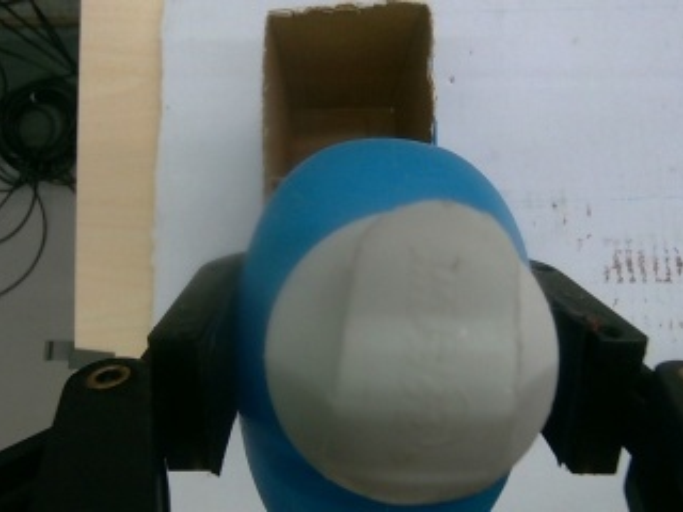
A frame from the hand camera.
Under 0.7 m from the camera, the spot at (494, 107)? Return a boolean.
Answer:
true
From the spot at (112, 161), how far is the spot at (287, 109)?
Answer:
194 mm
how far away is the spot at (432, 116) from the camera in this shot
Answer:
270 mm
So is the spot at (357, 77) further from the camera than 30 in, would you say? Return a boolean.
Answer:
false
